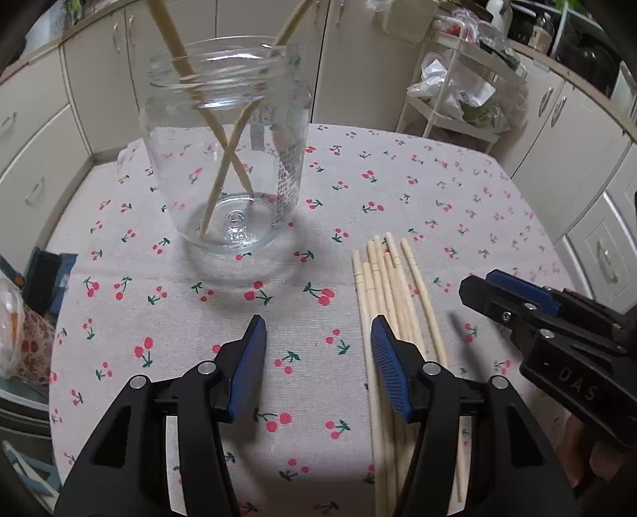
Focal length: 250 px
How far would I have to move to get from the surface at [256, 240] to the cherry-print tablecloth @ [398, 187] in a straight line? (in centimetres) Around 14.7 cm
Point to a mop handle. I can't spot any mop handle.
